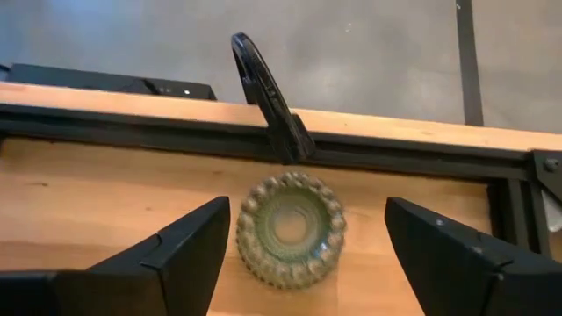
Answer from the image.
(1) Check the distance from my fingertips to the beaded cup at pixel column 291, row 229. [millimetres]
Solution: 78mm.
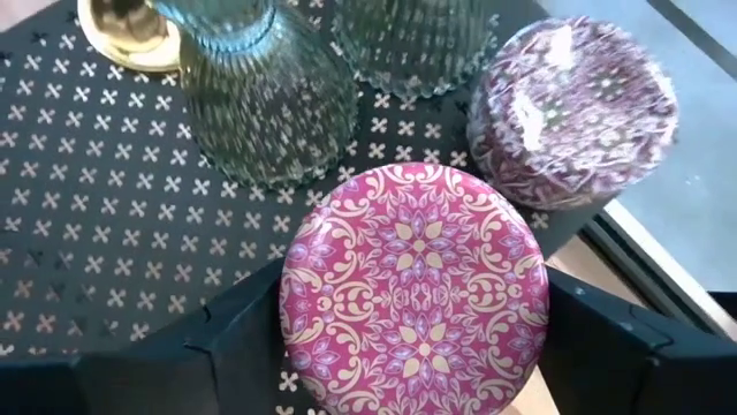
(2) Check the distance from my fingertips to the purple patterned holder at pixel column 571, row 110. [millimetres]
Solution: 71mm.
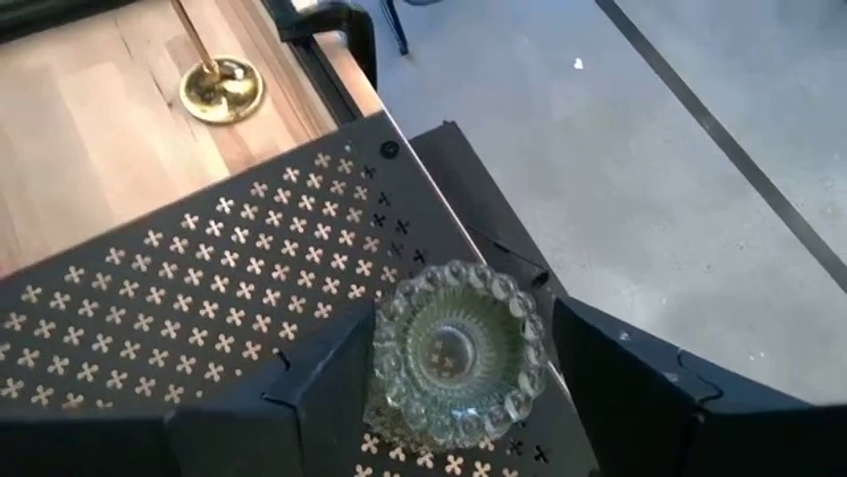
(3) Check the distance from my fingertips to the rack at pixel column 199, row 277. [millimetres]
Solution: 127mm.
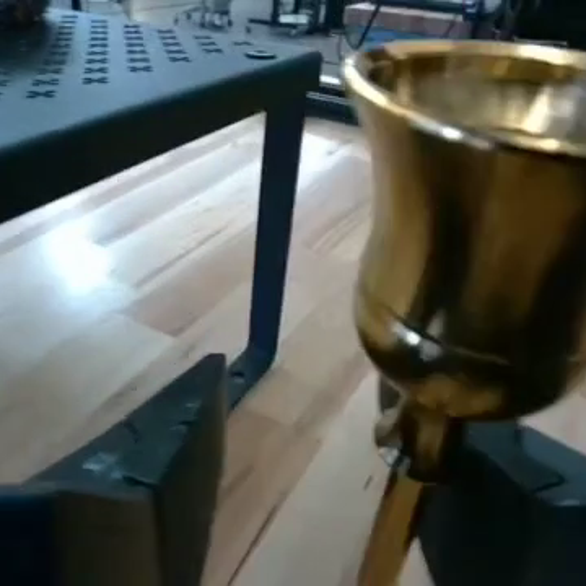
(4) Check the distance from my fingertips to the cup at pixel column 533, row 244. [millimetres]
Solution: 63mm.
